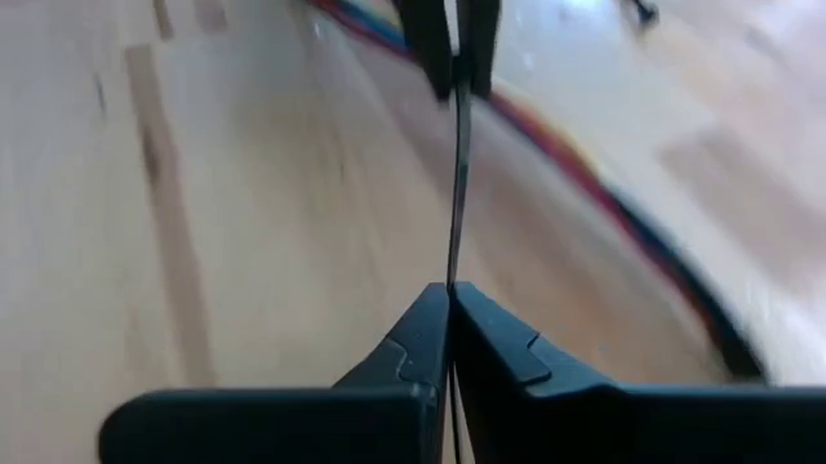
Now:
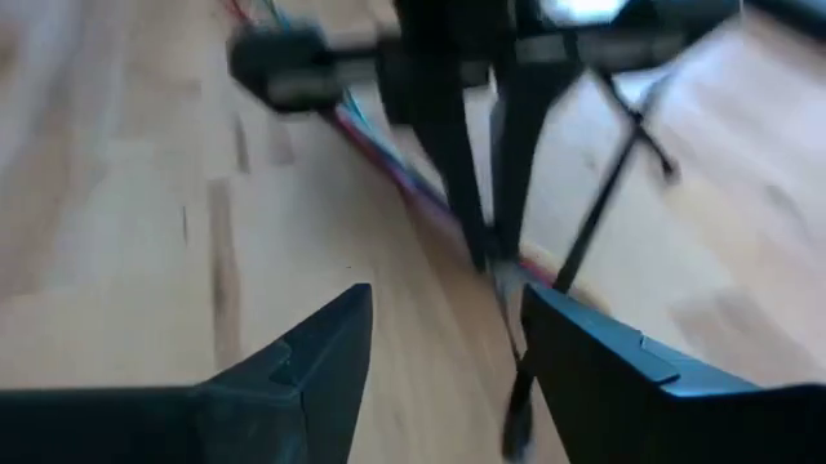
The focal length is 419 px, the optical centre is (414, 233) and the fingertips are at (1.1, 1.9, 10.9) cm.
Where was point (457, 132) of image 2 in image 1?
out of view
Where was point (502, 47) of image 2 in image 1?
out of view
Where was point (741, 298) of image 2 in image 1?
[723, 135]
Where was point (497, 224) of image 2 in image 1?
[465, 52]
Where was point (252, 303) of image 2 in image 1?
[192, 168]
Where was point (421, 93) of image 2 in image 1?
out of view
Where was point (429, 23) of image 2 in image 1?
out of view
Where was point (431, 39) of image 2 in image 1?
out of view
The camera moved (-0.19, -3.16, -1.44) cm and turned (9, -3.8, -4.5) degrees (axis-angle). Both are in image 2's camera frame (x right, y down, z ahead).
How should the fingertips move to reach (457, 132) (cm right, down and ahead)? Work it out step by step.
In image 1: out of view, so can't triangulate
Depth by eye ≈ 15.4 cm
Right of the camera = (x − centre x) × depth ÷ focal length = (457 − 414) × 15.4 ÷ 419 = 1.6 cm
Down from the camera = (y − centre y) × depth ÷ focal length = (132 − 233) × 15.4 ÷ 419 = -3.7 cm
From the fingertips = (right, down, depth) − fingertips = (1.6, -3.7, 15.4) − (1.1, 1.9, 10.9) = (0.5, -5.6, 4.5) cm
Between the fingers? no
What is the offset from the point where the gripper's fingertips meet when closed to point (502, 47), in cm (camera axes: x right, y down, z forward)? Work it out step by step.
In image 1: out of view, so can't triangulate
Depth by eye ≈ 15.1 cm
Right of the camera = (x − centre x) × depth ÷ focal length = (502 − 414) × 15.1 ÷ 419 = 3.2 cm
Down from the camera = (y − centre y) × depth ÷ focal length = (47 − 233) × 15.1 ÷ 419 = -6.7 cm
From the fingertips = (right, down, depth) − fingertips = (3.2, -6.7, 15.1) − (1.1, 1.9, 10.9) = (2.1, -8.6, 4.2) cm
Between the fingers? no
